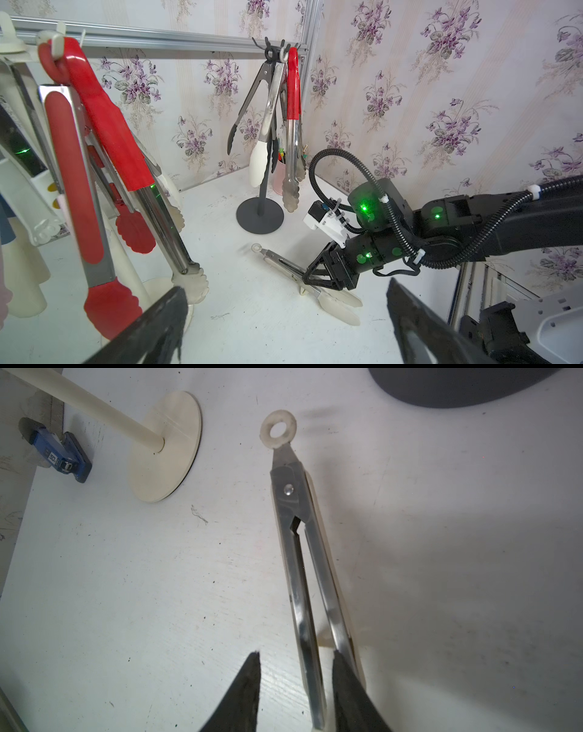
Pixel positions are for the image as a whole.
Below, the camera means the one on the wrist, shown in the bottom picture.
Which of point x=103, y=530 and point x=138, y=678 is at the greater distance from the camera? point x=103, y=530
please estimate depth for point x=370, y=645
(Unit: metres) 0.134 meters
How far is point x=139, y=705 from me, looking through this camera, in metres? 0.215 meters
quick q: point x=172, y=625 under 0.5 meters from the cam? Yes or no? yes
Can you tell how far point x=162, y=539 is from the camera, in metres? 0.240 meters
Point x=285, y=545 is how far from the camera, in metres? 0.107 meters
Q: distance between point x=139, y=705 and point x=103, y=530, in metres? 0.230 meters
